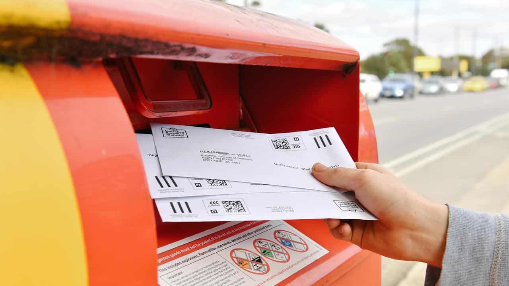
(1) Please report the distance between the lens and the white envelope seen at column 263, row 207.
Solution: About 59.6 centimetres.
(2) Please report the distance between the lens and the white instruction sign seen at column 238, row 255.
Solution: About 62.6 centimetres.
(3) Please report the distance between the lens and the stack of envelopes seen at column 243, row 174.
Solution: About 62.8 centimetres.
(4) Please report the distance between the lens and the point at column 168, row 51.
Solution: About 51.2 centimetres.
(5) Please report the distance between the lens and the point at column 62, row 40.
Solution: About 44.9 centimetres.
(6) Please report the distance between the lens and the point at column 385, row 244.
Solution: About 68.4 centimetres.
